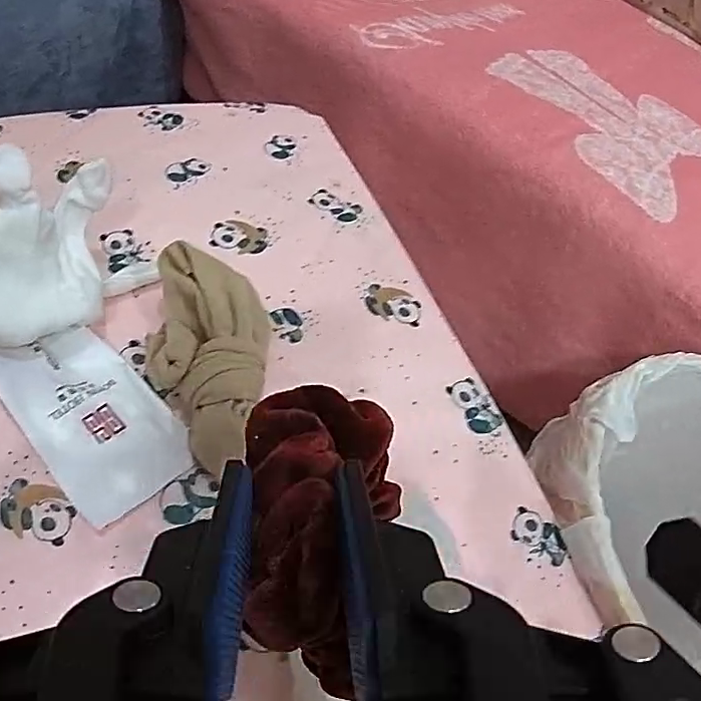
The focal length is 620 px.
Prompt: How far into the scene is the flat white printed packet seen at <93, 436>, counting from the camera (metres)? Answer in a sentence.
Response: From the viewpoint of this photo, the flat white printed packet seen at <93, 436> is 0.263 m away.

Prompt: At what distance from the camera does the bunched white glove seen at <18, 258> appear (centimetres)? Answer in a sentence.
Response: Looking through the camera, the bunched white glove seen at <18, 258> is about 26.2 cm away.

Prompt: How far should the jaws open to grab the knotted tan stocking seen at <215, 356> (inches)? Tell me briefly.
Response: The knotted tan stocking seen at <215, 356> measures 2.2 in across.

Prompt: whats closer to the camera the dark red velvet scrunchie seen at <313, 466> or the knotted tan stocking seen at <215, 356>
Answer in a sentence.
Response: Of the dark red velvet scrunchie seen at <313, 466> and the knotted tan stocking seen at <215, 356>, the one in front from the camera's view is the dark red velvet scrunchie.

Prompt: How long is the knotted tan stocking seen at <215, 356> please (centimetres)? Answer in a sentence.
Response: From one end to the other, the knotted tan stocking seen at <215, 356> is roughly 9.8 cm.

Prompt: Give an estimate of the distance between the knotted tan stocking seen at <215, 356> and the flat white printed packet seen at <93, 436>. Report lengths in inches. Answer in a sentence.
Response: The actual distance between the knotted tan stocking seen at <215, 356> and the flat white printed packet seen at <93, 436> is close to 2.6 in.

